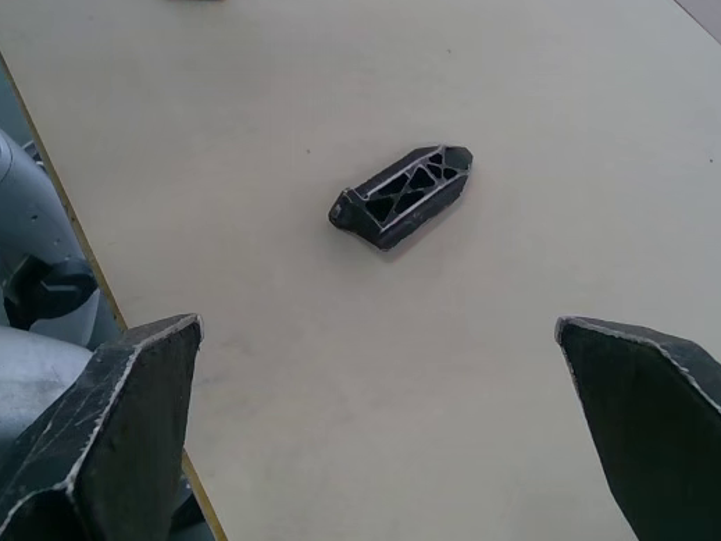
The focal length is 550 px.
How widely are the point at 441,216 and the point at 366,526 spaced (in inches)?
4.96

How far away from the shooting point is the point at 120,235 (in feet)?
0.65

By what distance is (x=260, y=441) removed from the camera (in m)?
0.18

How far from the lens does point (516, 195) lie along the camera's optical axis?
9.82 inches

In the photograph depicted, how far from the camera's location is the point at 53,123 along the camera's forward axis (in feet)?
0.70

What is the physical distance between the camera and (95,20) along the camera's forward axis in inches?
9.58

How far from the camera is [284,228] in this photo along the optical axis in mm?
216

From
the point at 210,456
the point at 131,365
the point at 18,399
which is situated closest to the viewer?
the point at 131,365

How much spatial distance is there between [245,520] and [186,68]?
18.8 centimetres

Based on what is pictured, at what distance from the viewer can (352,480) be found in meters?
0.18

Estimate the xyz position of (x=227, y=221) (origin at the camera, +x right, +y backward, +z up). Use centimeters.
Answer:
(-5.2, -21.1, 1.9)

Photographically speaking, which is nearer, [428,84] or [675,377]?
[675,377]

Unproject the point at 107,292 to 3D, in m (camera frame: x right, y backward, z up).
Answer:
(-0.089, -0.189, -0.008)

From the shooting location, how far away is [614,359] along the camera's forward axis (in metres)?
0.09

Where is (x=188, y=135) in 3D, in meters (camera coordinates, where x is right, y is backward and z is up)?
(-0.072, -0.226, 0.056)

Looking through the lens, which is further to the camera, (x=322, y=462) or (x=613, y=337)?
(x=322, y=462)

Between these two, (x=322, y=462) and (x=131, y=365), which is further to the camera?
(x=322, y=462)

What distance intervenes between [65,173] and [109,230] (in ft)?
0.10

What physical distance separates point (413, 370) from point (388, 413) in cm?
1.9

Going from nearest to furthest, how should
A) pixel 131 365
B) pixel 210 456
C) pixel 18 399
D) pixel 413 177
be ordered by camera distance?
pixel 131 365 < pixel 210 456 < pixel 413 177 < pixel 18 399

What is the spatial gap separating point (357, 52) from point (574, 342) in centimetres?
21.5

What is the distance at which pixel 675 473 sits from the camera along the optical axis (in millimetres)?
73

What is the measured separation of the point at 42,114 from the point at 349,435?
17.3cm
